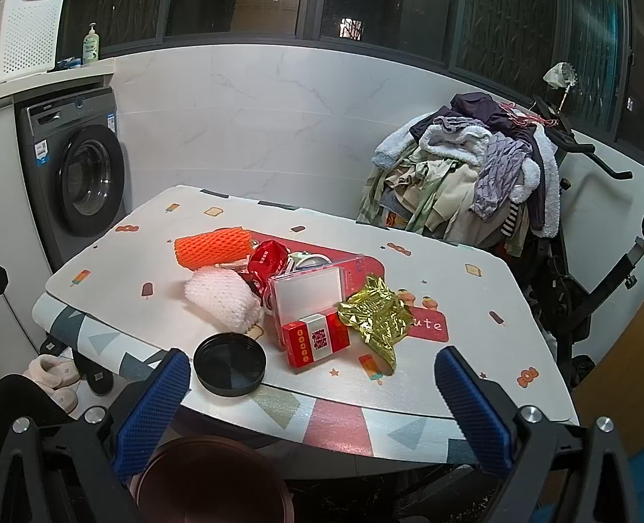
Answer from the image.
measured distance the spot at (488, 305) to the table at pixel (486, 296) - 1.1 inches
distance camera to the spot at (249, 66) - 42.9 inches
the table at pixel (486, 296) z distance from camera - 22.7 inches
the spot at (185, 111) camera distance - 46.1 inches
